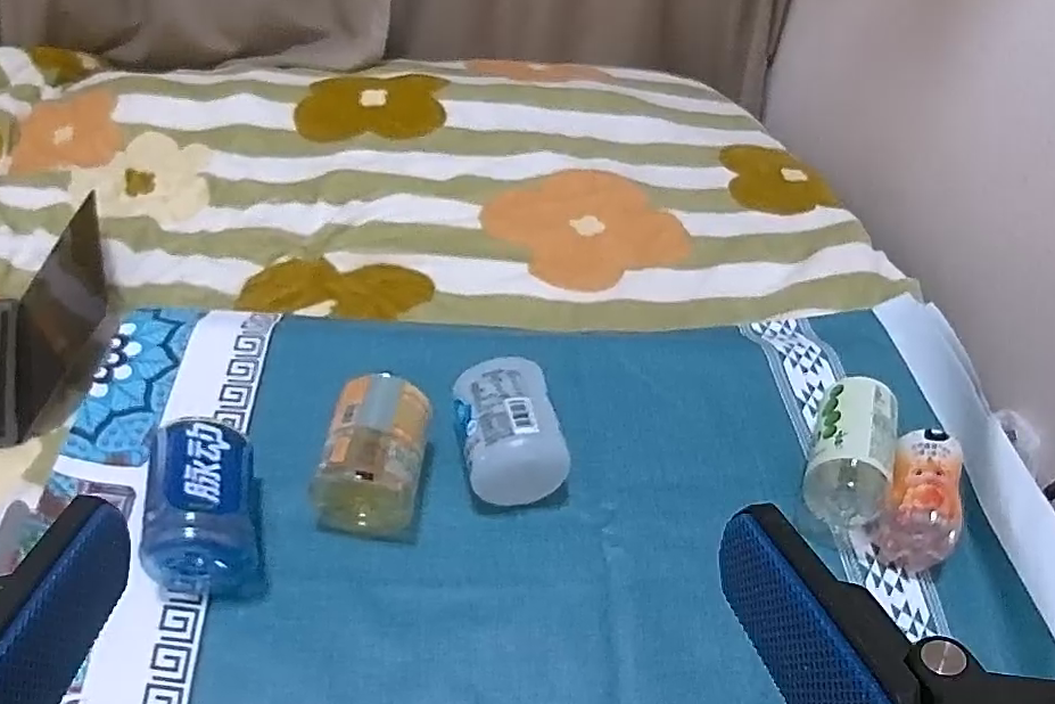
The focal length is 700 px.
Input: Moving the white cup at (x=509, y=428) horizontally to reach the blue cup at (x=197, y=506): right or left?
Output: left
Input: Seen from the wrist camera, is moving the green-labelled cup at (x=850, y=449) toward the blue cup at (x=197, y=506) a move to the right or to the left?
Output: left
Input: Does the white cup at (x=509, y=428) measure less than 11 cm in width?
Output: yes
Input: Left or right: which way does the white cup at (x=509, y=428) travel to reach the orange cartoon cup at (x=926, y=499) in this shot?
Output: right
